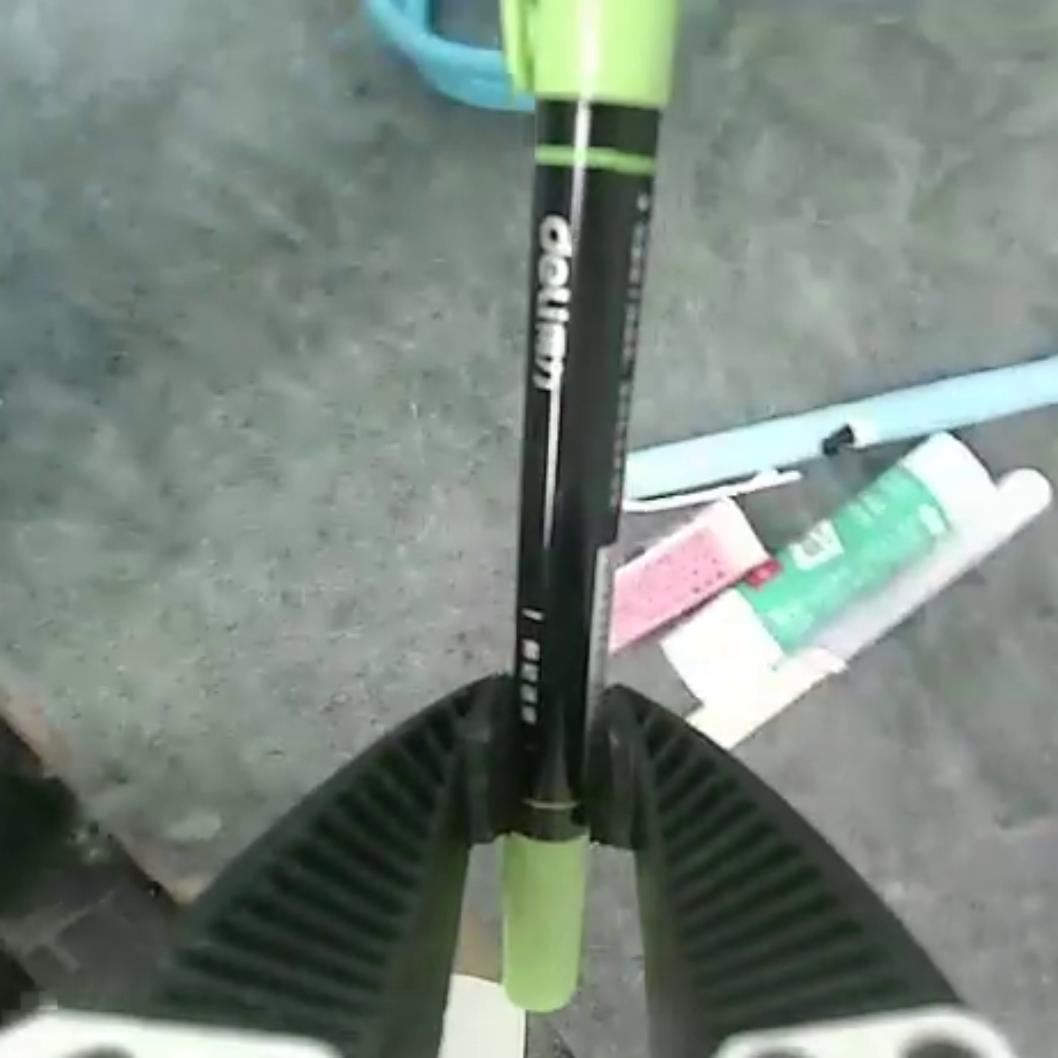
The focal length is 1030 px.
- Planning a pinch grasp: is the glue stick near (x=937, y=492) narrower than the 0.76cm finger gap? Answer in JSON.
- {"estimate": false}
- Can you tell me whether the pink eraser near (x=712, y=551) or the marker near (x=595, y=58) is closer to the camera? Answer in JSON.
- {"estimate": "marker"}
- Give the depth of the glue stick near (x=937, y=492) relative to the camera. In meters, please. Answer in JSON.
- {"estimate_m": 0.235}
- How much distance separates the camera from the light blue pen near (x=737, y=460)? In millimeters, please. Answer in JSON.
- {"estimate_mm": 238}
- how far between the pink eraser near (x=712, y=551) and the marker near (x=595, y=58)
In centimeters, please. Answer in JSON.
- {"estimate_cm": 14.6}
